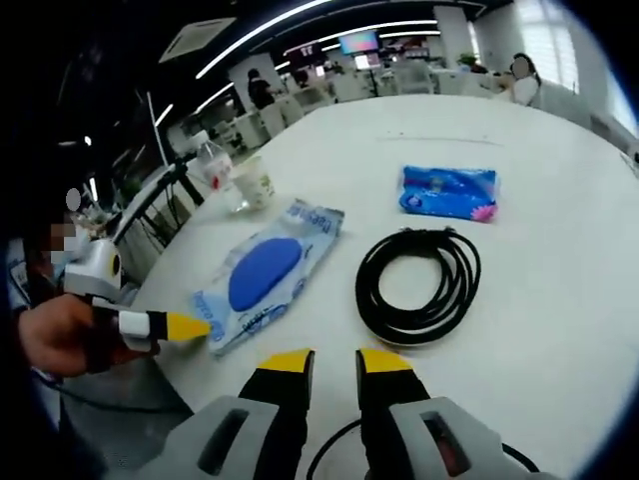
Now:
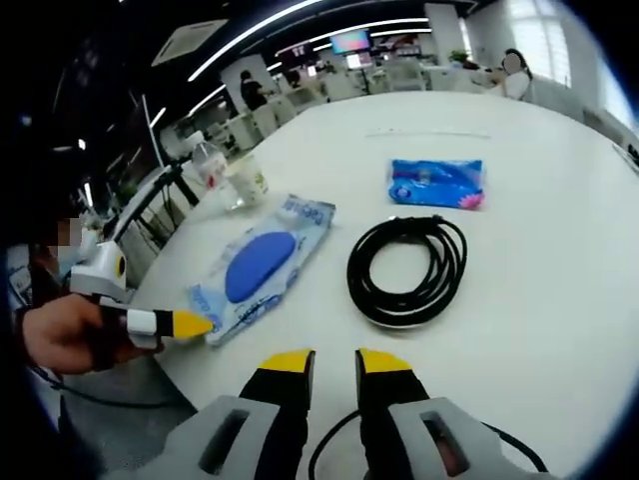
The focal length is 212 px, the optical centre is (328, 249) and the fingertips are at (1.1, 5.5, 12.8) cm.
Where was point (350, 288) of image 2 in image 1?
[358, 302]
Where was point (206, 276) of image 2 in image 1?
[208, 282]
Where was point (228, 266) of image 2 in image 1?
[231, 272]
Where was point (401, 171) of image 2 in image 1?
[413, 179]
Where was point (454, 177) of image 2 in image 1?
[467, 187]
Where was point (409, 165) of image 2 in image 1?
[422, 173]
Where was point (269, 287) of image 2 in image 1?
[275, 296]
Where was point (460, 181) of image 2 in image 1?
[473, 191]
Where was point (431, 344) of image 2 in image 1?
[440, 361]
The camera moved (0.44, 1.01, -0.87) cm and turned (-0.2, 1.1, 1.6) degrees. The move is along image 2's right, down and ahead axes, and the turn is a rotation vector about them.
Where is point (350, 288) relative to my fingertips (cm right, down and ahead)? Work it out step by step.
Same point in image 1: (358, 302)
Lens distortion: too large to triangulate
Depth by eye ≈ 18.4 cm
Right of the camera = (x - centre x) * depth / focal length = (350 - 328) * 18.4 / 212 = 1.9 cm
Down from the camera = (y - centre y) * depth / focal length = (288 - 249) * 18.4 / 212 = 3.4 cm
Offset = (right, down, depth) - fingertips = (1.9, 3.4, 18.4) - (1.1, 5.5, 12.8) = (0.8, -2.1, 5.6) cm
If I closed now, would that point be between the fingertips? no
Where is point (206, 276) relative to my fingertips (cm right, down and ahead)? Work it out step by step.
Same point in image 1: (208, 282)
Lens distortion: too large to triangulate
Depth by eye ≈ 26.7 cm
Right of the camera ≈ -17.6 cm
Down from the camera ≈ 3.9 cm
Offset = (right, down, depth) - fingertips = (-17.6, 3.9, 26.7) - (1.1, 5.5, 12.8) = (-18.7, -1.6, 13.9) cm
If I closed now, would that point be between the fingertips? no
